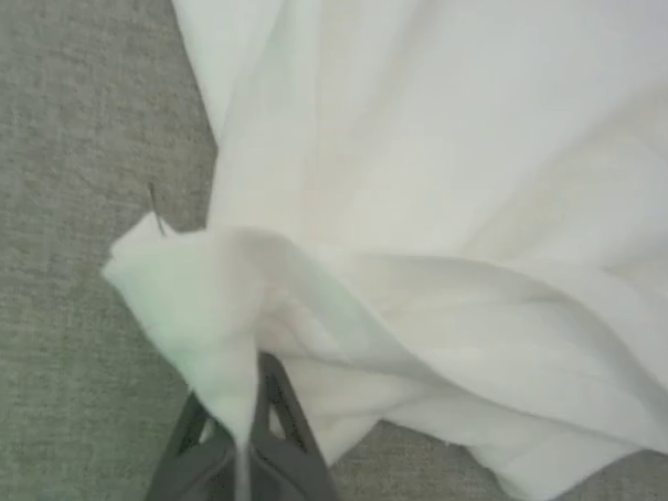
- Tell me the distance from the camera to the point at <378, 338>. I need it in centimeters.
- roughly 10.5 cm
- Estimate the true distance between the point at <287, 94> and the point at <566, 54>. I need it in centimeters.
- roughly 8.5 cm
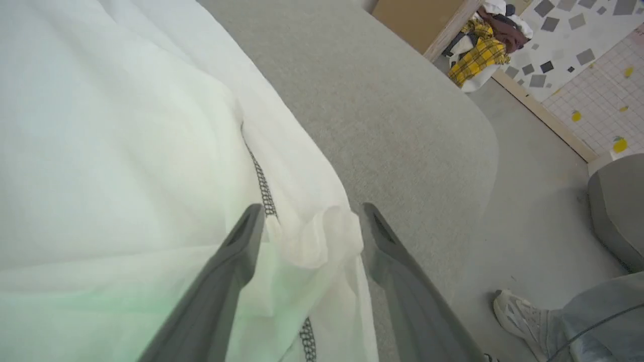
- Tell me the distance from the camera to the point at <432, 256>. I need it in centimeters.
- roughly 18.8 cm
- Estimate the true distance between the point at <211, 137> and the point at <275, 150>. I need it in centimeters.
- roughly 4.2 cm
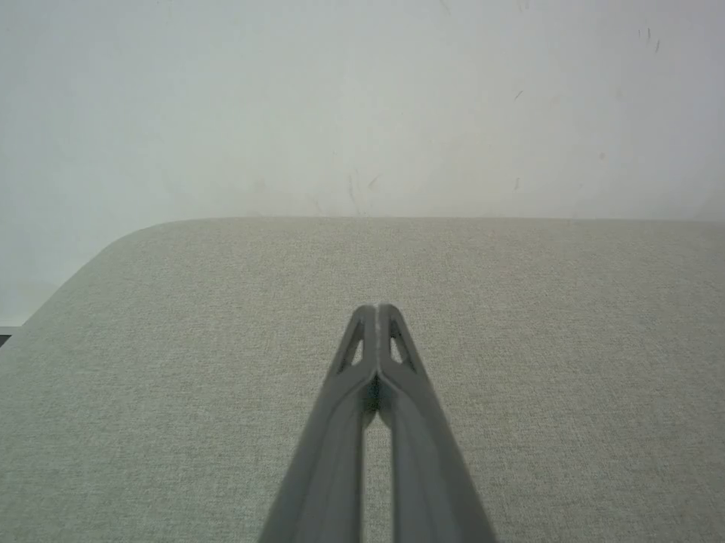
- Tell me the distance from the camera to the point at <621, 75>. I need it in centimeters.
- roughly 47.7 cm
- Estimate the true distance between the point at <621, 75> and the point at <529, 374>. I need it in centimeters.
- roughly 49.2 cm
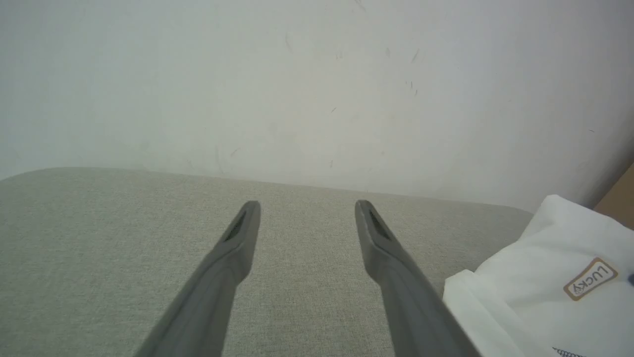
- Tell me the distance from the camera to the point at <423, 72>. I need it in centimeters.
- roughly 53.3 cm
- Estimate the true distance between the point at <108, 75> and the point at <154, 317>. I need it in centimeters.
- roughly 45.1 cm
